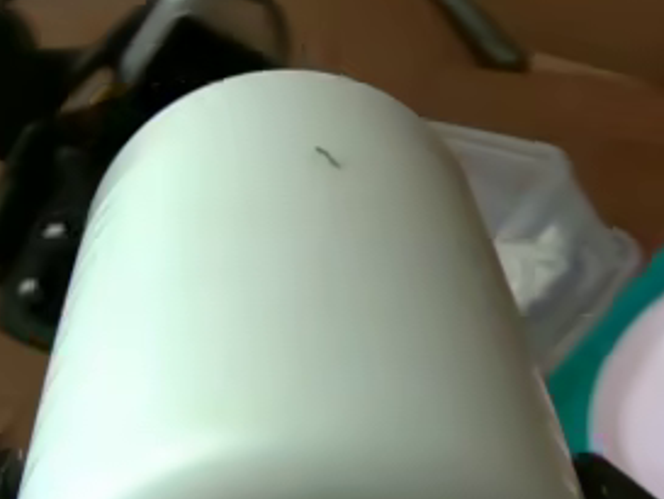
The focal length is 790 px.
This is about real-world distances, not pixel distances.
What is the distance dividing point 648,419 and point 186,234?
0.450 meters

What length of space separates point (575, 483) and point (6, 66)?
0.948 feet

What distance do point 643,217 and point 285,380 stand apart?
0.580 m

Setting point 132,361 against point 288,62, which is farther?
point 288,62

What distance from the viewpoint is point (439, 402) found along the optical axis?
0.240ft

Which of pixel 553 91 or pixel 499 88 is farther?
pixel 499 88

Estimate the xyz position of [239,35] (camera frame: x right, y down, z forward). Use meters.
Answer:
(-0.030, -0.069, 0.251)

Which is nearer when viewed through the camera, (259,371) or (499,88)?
(259,371)

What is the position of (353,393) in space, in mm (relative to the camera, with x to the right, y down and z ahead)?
(2, 13, 71)

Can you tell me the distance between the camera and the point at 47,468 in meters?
0.076

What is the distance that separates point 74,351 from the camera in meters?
0.086

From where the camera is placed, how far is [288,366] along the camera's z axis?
7.2cm

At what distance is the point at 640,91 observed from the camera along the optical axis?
70.6 centimetres

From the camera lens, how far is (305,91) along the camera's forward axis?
0.106 meters

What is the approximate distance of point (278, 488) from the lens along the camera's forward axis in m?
0.065

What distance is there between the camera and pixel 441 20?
3.312 ft

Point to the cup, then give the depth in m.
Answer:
(302,378), 0.072 m
